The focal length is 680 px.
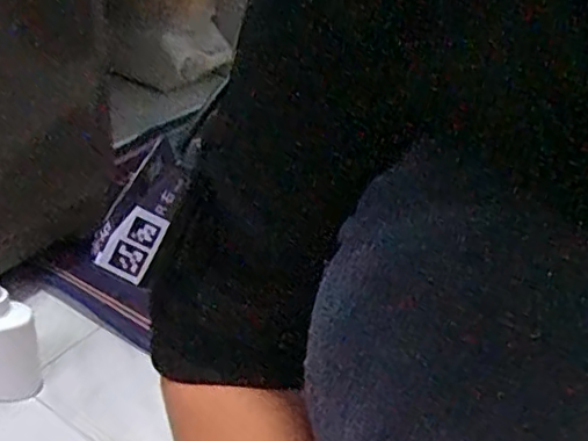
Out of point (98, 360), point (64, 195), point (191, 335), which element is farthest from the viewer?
point (64, 195)

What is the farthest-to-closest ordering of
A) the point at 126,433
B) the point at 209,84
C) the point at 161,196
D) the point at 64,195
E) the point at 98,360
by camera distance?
the point at 209,84
the point at 64,195
the point at 98,360
the point at 126,433
the point at 161,196

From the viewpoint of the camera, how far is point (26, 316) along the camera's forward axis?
72.2 centimetres

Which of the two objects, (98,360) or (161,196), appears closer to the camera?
(161,196)

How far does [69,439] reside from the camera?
2.374 ft

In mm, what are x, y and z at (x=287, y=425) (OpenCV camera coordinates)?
(-3, 98, 325)

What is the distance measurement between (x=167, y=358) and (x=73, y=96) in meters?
0.584

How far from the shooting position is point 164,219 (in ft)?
1.014

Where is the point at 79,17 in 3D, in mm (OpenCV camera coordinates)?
(-250, -235, 782)

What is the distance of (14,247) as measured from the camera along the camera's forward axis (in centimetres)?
87.1

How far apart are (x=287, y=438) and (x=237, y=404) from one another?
29 mm

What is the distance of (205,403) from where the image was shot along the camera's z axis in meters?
0.336

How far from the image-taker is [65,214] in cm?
93.5

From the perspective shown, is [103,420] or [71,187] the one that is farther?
[71,187]

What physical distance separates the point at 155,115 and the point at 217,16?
29.9 cm

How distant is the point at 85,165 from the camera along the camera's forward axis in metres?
0.932

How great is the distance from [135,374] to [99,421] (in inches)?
2.89

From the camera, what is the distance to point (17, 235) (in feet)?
2.835

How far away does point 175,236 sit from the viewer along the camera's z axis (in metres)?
0.315

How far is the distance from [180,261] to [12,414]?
527 mm

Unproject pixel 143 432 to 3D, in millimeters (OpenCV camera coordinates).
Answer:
(-164, 230, 735)

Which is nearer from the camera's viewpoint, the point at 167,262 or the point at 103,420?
the point at 167,262

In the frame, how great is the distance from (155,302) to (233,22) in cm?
127.6
